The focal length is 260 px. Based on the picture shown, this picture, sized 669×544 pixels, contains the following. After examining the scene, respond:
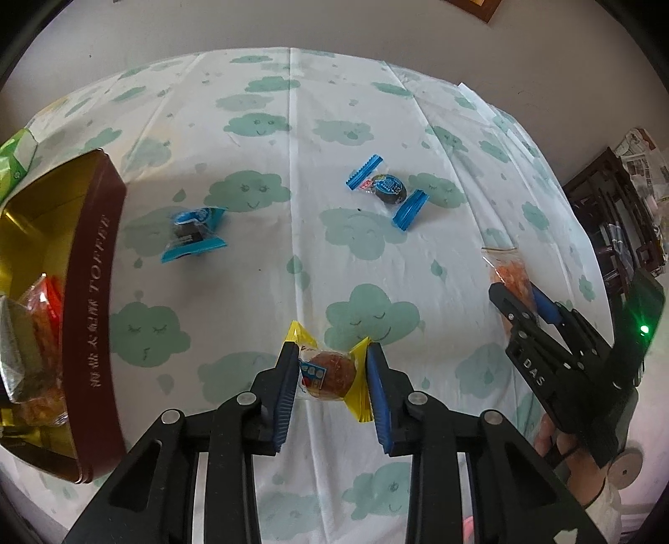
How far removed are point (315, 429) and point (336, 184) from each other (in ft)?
0.608

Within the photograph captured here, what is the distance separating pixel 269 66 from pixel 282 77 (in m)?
0.050

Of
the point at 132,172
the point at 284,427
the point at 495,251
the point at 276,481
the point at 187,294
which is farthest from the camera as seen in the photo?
the point at 495,251

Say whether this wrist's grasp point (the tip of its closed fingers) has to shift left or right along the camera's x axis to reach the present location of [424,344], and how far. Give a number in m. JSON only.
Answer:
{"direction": "right", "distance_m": 0.066}

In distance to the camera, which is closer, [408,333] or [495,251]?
[408,333]

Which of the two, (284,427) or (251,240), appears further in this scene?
(251,240)

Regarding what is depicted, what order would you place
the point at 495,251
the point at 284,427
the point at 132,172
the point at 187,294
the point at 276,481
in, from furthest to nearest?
the point at 495,251
the point at 132,172
the point at 187,294
the point at 276,481
the point at 284,427

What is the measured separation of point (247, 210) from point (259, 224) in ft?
0.051

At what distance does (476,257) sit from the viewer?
0.697 ft

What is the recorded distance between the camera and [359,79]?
0.964 feet

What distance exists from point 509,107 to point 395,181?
1.419 meters

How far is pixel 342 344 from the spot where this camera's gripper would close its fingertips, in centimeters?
3.2

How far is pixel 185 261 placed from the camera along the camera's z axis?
0.158 metres

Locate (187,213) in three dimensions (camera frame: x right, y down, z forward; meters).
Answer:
(-0.094, -0.046, 0.142)

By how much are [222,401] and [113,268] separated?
12.9 centimetres

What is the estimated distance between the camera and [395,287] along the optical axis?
0.184 meters

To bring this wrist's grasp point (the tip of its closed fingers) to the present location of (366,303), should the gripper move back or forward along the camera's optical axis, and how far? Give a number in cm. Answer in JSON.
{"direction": "forward", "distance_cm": 4.4}

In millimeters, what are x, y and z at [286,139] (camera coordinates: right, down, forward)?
(-44, -137, 214)

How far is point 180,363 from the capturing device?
135 mm

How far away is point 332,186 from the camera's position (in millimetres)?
204

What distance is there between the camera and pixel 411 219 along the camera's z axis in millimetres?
200

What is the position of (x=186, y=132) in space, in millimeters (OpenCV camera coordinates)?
(-150, -156, 198)

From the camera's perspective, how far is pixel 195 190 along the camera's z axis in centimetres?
17.8

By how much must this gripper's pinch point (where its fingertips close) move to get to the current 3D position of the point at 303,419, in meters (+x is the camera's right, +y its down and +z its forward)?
(-0.017, 0.047, 0.009)

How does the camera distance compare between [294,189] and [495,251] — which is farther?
[495,251]

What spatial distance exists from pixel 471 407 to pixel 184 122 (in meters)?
0.382

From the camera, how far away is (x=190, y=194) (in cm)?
17.6
